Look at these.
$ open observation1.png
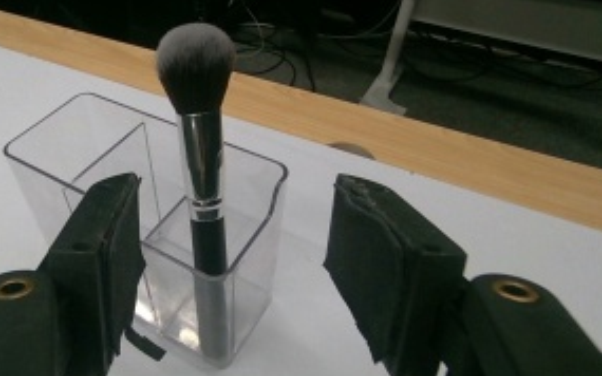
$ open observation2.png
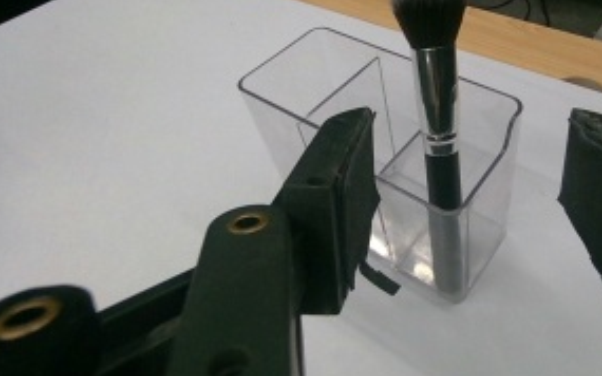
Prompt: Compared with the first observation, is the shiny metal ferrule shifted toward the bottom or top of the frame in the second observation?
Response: top

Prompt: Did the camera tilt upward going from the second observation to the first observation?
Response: yes

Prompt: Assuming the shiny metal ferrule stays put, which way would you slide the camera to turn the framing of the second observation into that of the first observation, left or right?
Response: right

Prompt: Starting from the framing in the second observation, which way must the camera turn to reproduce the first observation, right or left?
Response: right

